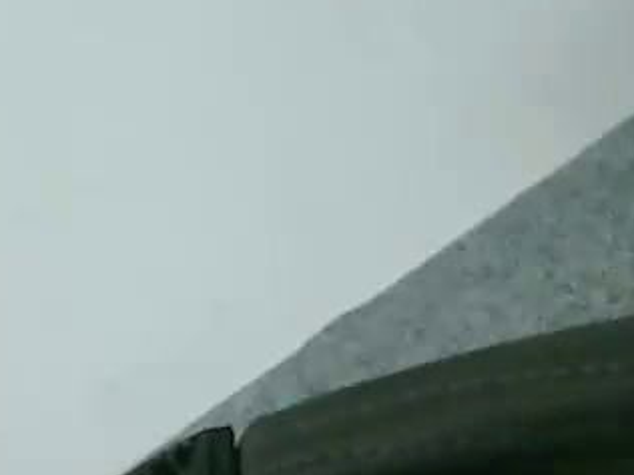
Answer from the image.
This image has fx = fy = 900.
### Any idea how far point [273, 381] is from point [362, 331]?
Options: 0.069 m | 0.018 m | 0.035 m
0.069 m

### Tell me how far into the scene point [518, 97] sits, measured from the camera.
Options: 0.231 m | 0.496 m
0.496 m

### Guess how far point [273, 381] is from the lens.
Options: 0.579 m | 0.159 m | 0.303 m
0.579 m

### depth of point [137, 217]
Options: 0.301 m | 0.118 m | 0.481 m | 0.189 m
0.481 m

